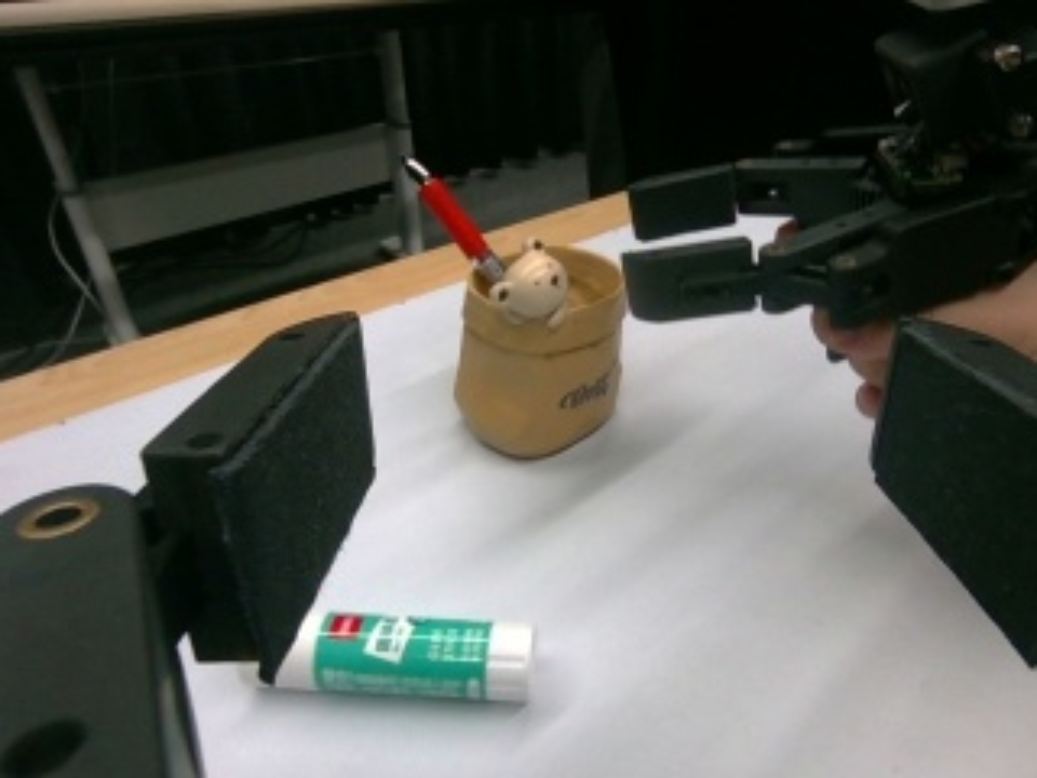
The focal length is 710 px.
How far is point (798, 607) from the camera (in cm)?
27.3
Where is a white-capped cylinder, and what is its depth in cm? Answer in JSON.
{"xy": [361, 653], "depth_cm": 22.9}
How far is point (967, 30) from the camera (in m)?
0.203
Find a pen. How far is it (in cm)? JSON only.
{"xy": [439, 199], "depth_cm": 31.1}
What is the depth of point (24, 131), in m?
1.462
